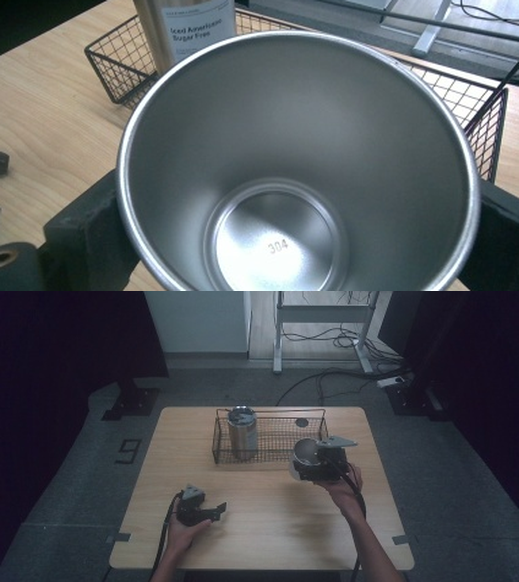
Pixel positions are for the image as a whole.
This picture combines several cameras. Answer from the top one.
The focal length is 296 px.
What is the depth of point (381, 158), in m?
0.090
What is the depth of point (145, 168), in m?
0.074
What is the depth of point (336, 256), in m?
0.103
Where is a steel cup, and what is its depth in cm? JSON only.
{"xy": [291, 176], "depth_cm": 11.6}
